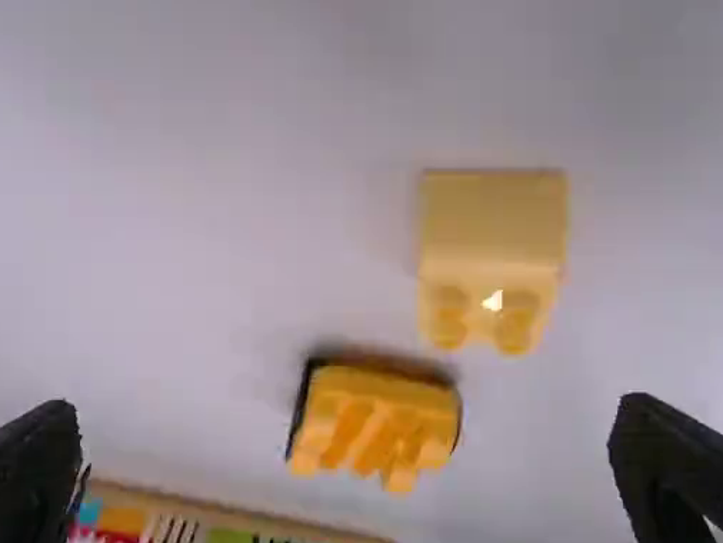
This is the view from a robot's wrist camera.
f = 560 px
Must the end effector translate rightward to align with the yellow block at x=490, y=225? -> Yes.
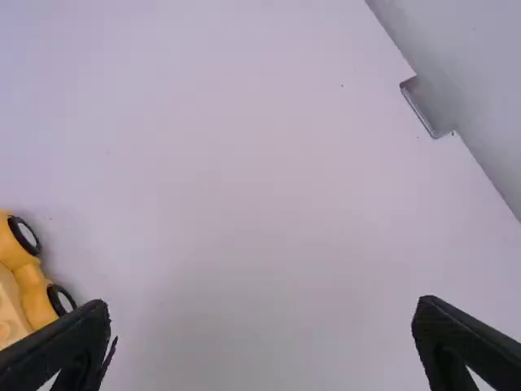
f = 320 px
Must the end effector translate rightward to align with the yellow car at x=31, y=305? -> No.
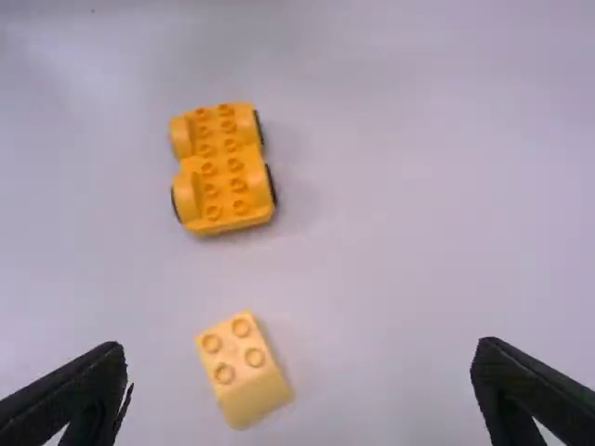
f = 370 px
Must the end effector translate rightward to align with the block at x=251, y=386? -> No.
